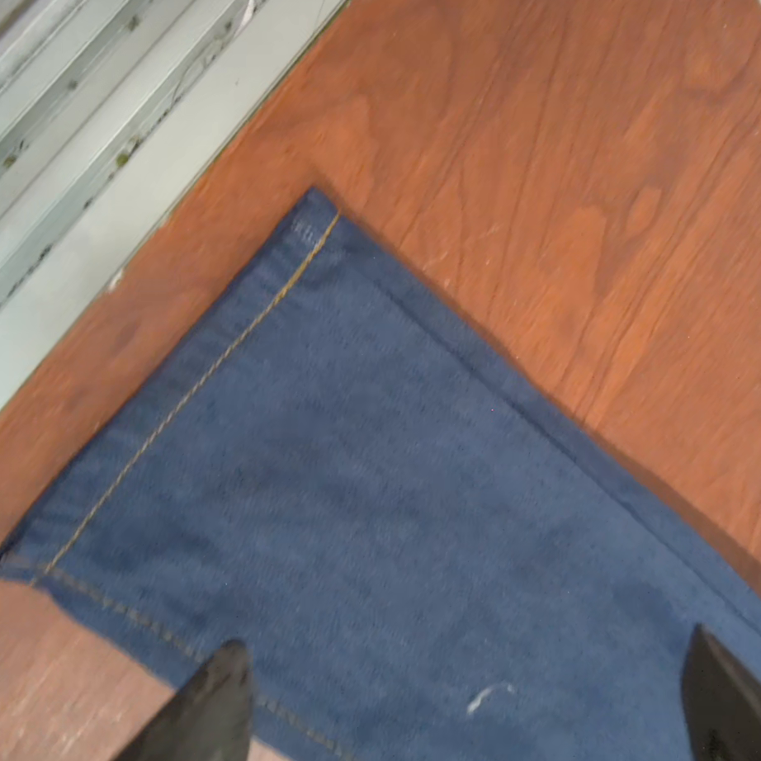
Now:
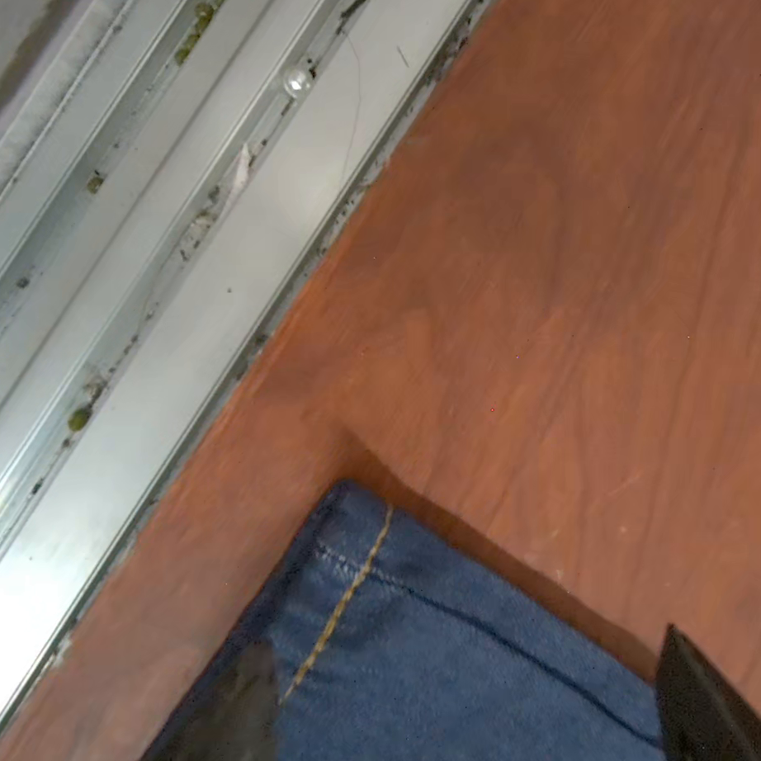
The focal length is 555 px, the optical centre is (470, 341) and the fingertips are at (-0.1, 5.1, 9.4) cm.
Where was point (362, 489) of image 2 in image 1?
[322, 197]
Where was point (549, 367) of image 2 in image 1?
[443, 148]
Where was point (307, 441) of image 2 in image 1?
[288, 167]
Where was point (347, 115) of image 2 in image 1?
out of view
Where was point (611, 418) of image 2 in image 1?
[481, 188]
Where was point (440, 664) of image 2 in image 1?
[366, 320]
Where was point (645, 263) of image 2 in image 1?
[504, 94]
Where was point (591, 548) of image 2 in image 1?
[466, 270]
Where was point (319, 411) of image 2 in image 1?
[296, 149]
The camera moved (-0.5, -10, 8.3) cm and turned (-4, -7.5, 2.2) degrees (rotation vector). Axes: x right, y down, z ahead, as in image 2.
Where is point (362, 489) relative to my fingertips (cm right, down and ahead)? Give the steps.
In image 1: (322, 197)
Lens distortion: small, but non-square pixels can throw off triangulation
Depth by eye: about 13.9 cm
Right of the camera: about -2.7 cm
Down from the camera: about 3.5 cm
Offset = (right, down, depth) - fingertips = (-2.7, 3.5, 13.9) - (-0.1, 5.1, 9.4) = (-2.6, -1.6, 4.5) cm
Is that point where the fingertips would close? no
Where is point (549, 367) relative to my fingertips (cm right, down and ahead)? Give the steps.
In image 1: (443, 148)
Lens distortion: small, but non-square pixels can throw off triangulation
Depth by eye: about 14.8 cm
Right of the camera = (x - centre x) * depth / focal length = (549 - 470) * 14.8 / 555 = 2.1 cm
Down from the camera = (y - centre y) * depth / focal length = (367 - 341) * 14.8 / 555 = 0.7 cm
Offset = (right, down, depth) - fingertips = (2.1, 0.7, 14.8) - (-0.1, 5.1, 9.4) = (2.2, -4.4, 5.4) cm
Is that point where the fingertips would close? no
